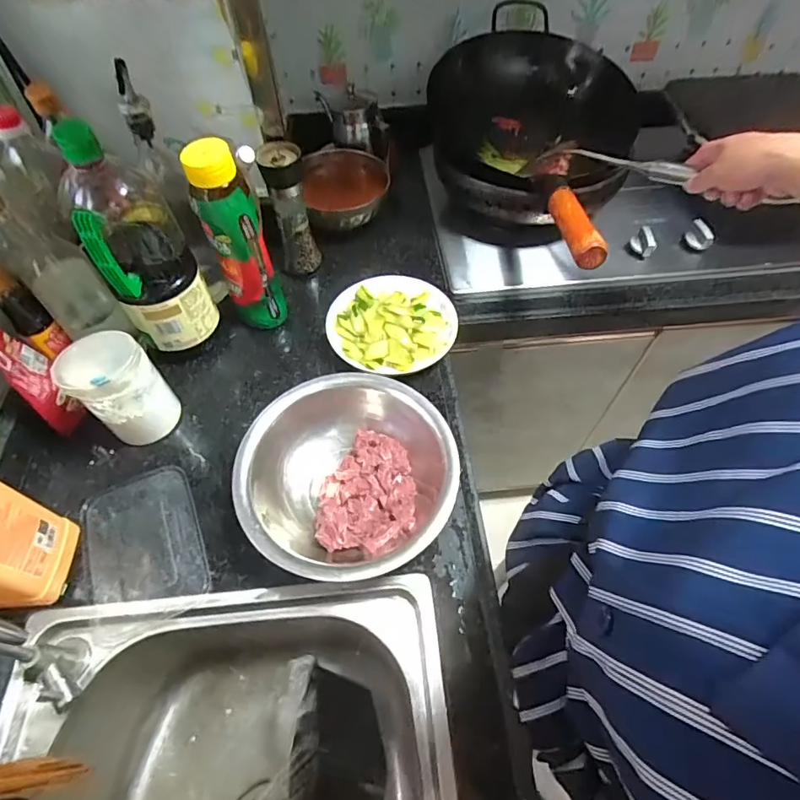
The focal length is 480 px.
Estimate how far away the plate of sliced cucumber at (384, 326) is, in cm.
67.6
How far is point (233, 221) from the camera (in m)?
0.581
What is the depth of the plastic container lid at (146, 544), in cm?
52.3
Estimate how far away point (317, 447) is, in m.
0.491
